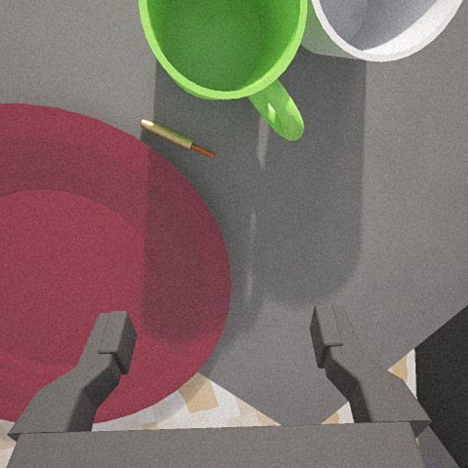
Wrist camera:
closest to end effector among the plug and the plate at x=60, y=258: plug
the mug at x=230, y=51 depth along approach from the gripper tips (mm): 158
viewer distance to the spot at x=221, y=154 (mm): 243
